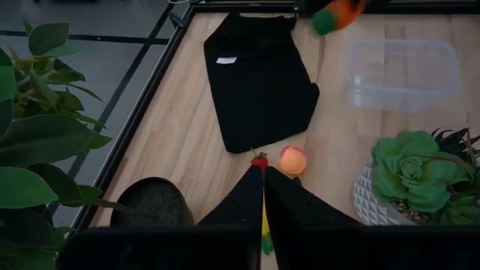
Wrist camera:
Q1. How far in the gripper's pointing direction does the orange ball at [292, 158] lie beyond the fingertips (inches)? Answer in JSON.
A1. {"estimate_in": 11.5}

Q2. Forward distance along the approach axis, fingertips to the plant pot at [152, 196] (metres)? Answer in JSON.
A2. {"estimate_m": 0.243}

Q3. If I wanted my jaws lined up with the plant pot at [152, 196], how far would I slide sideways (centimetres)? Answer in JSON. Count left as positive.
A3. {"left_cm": 15.7}

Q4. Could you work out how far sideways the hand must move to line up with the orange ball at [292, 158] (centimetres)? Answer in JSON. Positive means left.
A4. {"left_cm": -7.8}

